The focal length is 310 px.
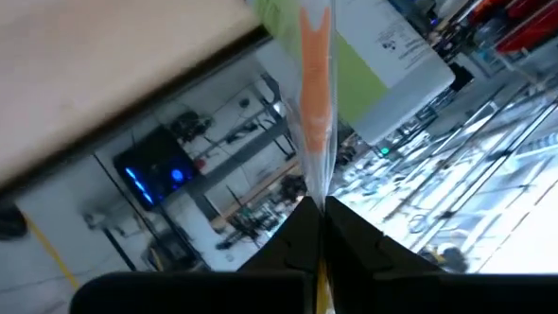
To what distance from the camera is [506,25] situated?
3377mm

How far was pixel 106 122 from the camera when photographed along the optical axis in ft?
1.136

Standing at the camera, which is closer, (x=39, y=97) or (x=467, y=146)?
(x=39, y=97)

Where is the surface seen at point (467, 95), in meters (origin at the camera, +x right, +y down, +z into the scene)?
(2.576, -0.832, 4.089)

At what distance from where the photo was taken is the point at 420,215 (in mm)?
3779

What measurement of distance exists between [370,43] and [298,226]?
0.226 metres

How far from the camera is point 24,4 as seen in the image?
19.3 centimetres

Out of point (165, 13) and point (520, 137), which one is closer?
point (165, 13)

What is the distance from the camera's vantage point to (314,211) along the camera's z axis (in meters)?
0.092

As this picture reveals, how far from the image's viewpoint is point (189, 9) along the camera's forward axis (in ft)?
0.944

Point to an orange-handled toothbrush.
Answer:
[314, 96]

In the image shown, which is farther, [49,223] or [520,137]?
[520,137]

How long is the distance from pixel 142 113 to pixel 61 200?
7.655ft

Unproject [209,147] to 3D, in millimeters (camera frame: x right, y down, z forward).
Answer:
(-660, -94, 2948)

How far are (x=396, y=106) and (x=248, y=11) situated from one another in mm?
205

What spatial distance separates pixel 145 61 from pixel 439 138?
4.387 meters

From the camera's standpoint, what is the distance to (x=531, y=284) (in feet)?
0.111

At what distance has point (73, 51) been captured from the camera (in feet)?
0.795
